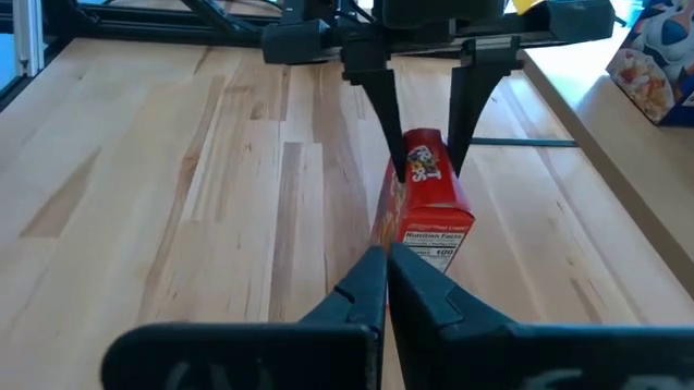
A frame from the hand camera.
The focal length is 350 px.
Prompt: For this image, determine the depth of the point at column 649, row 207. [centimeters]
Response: Estimated at 17.9 centimeters.

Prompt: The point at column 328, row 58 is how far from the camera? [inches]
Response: Roughly 8.1 inches from the viewpoint.

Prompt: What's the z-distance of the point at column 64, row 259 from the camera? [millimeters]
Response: It's about 291 millimeters away.

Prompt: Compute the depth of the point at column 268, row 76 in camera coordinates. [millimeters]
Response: Estimated at 499 millimeters.

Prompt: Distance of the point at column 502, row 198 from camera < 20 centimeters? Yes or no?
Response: no

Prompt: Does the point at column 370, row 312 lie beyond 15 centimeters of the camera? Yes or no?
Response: no

